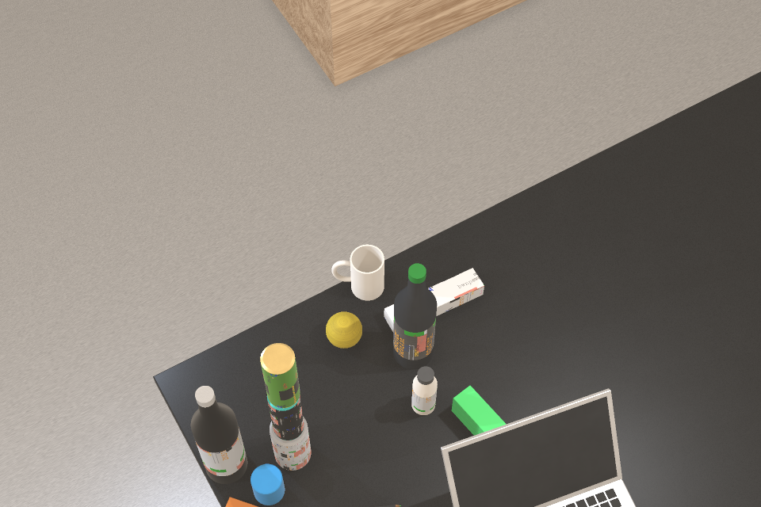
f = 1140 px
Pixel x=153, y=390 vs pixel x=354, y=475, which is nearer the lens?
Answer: Pixel x=354, y=475.
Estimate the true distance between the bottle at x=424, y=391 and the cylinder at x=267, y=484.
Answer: 0.32m.
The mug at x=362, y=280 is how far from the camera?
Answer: 2.17m.
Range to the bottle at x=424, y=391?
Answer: 2.03m.
